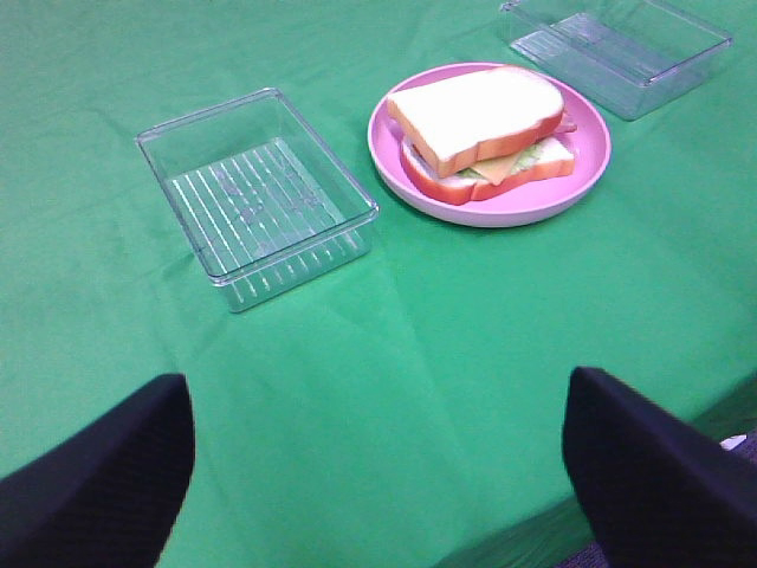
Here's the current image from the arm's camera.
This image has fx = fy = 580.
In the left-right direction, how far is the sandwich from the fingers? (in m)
right 0.090

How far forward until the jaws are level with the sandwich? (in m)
0.383

